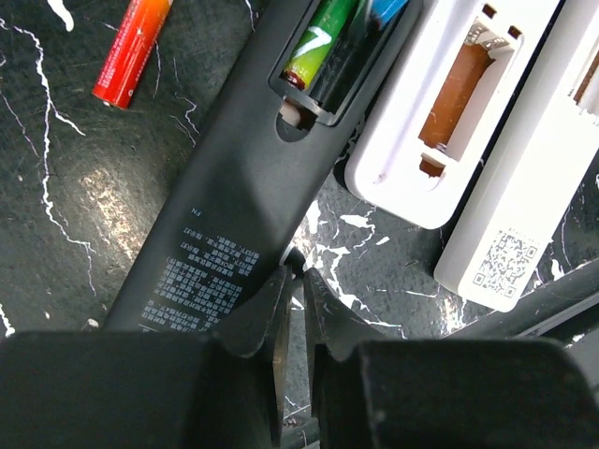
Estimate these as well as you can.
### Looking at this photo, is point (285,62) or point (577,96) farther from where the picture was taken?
point (577,96)

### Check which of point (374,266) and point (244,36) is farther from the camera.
point (374,266)

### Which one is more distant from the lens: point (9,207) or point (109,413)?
point (9,207)

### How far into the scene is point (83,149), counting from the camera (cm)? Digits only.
12.2

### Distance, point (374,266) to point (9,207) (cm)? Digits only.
13.9

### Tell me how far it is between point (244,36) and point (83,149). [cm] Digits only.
6.7

